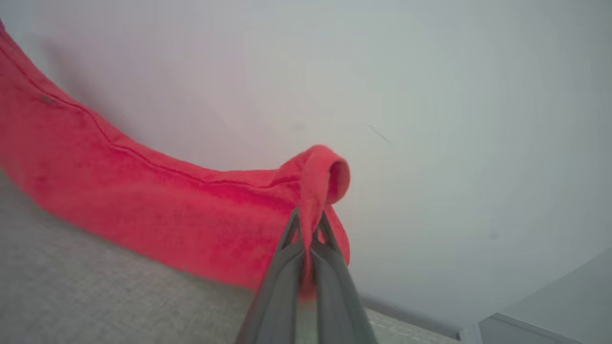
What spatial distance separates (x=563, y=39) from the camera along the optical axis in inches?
5.59

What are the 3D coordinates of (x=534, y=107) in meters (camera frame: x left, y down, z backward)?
(-0.171, -0.048, -0.168)

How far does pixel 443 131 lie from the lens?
0.192 meters

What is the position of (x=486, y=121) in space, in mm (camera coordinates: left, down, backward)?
(-141, -39, -180)

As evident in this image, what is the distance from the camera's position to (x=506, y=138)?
0.606 feet

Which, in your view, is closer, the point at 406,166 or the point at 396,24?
the point at 396,24

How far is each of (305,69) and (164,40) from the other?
120 mm

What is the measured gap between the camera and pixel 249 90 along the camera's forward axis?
0.203m

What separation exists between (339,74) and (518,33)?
0.121 metres

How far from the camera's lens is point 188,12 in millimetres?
176

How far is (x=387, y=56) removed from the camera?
0.553 feet

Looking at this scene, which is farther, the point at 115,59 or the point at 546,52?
the point at 115,59

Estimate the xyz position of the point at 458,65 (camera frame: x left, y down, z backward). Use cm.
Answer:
(-10.8, -7.5, -16.3)

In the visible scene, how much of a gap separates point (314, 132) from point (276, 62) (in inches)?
2.60

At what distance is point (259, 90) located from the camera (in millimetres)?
201

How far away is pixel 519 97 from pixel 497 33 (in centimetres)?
5.0

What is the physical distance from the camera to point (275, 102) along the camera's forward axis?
205mm

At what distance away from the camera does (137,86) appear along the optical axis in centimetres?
22.6

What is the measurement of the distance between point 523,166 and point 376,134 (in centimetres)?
13.1

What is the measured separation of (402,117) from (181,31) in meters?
0.191
